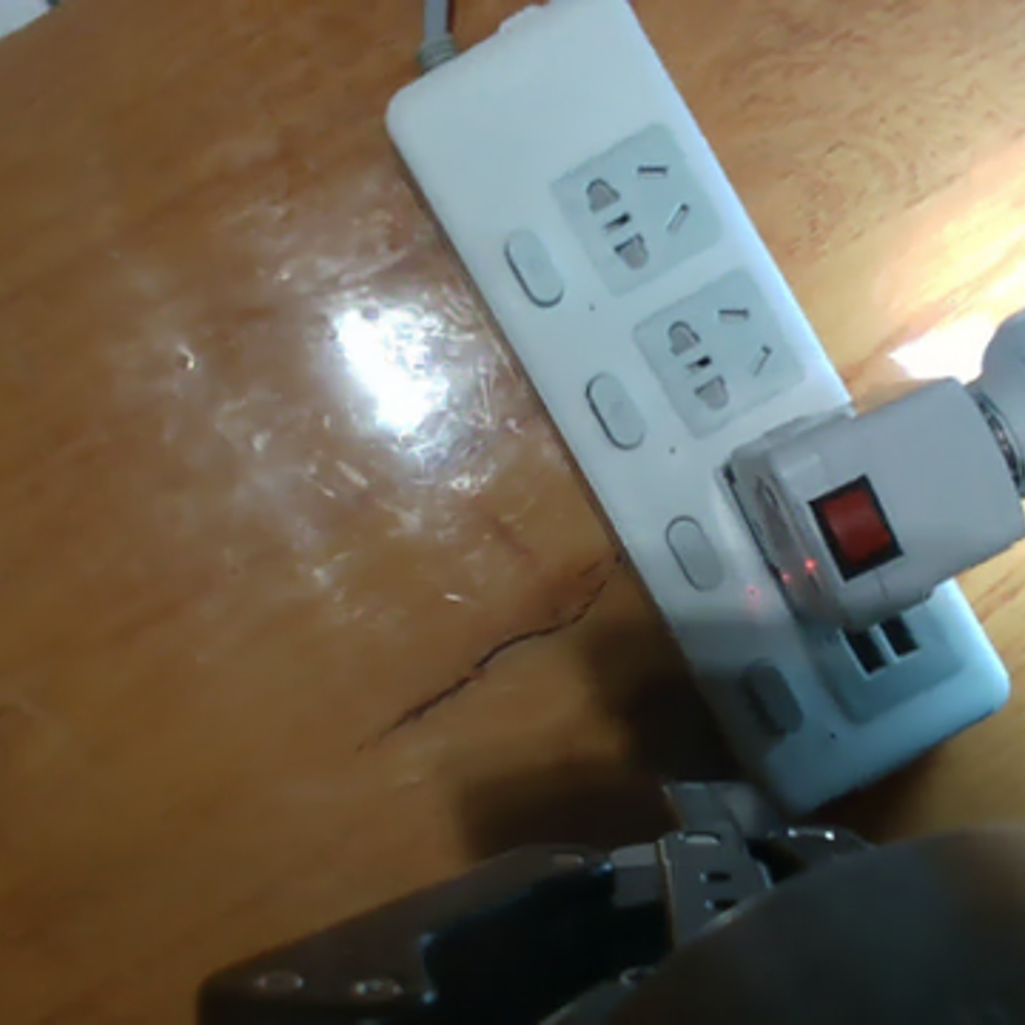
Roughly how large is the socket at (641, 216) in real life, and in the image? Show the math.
Actual size ≈ 3.4 cm
Edges: (604, 151), (671, 267)
Apparent size = sqrt((671 - 604)^2 + (267 - 151)^2) = 134 px
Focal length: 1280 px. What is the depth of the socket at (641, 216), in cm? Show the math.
Distance = focal length * actual size / apparent size = 1280 * 3.4 / 134 = 32.5 cm
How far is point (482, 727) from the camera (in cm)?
36.4
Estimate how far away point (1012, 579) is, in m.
0.363
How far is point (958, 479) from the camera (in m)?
0.271
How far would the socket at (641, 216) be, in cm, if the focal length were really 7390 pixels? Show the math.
Distance = focal length * actual size / apparent size = 7390 * 3.4 / 134 = 187.5 cm
